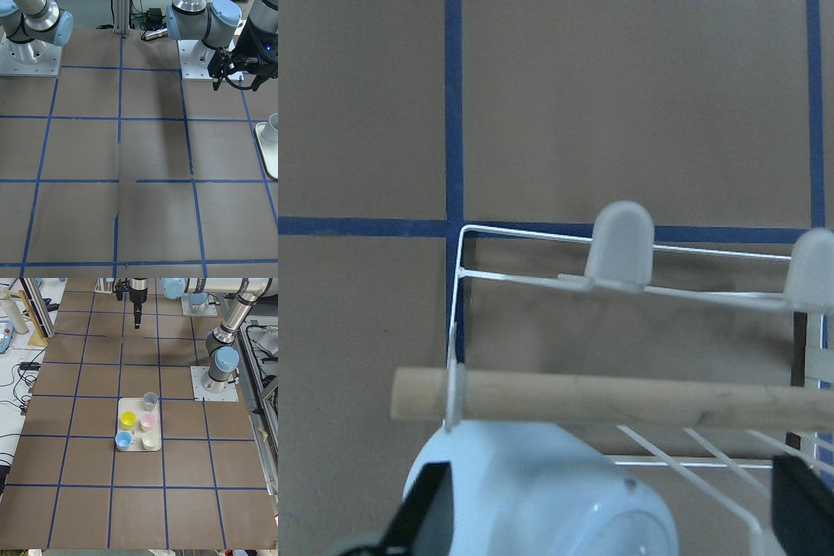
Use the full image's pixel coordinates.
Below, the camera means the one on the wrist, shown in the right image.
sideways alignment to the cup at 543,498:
2.0 cm left
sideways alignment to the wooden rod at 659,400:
1.3 cm right
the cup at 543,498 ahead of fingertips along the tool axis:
1.6 cm
